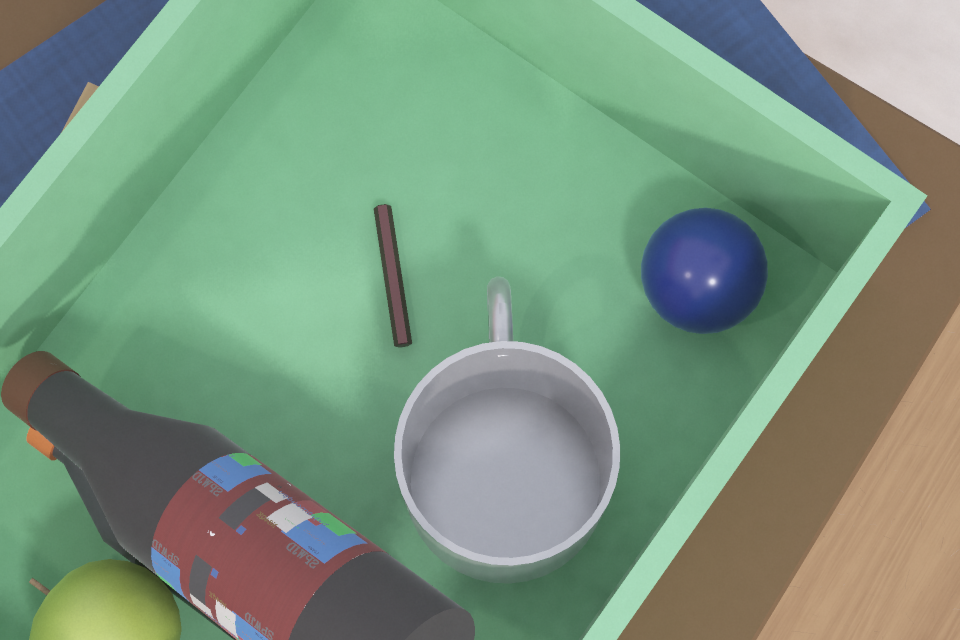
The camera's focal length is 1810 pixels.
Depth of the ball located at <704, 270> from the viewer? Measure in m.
Approximately 0.789 metres
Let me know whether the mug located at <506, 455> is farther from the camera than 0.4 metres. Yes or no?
Yes
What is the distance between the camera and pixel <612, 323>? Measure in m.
Approximately 0.840 metres
